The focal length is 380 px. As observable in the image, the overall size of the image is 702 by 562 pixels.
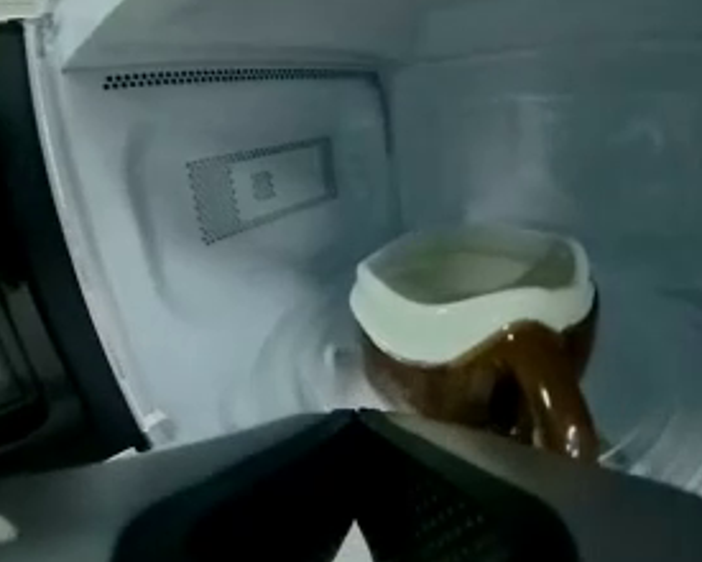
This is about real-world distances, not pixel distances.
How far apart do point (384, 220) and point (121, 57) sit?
257 mm

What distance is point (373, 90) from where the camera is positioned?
0.981ft

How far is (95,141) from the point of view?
15.2 centimetres

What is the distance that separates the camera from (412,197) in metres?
0.349

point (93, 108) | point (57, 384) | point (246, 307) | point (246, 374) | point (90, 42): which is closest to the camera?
point (90, 42)

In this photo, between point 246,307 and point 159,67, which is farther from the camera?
point 246,307

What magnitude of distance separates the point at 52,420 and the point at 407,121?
33.1cm

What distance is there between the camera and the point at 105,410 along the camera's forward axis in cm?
19.4

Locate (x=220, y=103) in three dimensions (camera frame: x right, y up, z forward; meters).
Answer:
(-0.079, 0.103, 0.207)

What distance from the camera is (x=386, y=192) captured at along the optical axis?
347 mm

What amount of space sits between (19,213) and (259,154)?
0.153 m

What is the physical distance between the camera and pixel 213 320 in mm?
234

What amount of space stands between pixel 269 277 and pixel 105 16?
0.669 ft

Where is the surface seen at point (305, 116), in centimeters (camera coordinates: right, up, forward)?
(-3.5, 12.1, 26.8)

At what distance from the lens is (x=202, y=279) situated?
23.2 cm

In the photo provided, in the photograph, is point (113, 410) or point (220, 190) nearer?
point (113, 410)

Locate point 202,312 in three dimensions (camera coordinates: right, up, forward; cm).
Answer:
(-8.9, -2.0, 22.8)

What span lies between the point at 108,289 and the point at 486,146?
0.925 feet

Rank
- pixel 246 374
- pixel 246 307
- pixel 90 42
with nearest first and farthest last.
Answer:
pixel 90 42 → pixel 246 374 → pixel 246 307

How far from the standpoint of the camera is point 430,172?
0.329 m

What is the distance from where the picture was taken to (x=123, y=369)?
194mm

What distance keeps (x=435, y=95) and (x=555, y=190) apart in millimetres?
125

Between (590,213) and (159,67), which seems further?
(590,213)
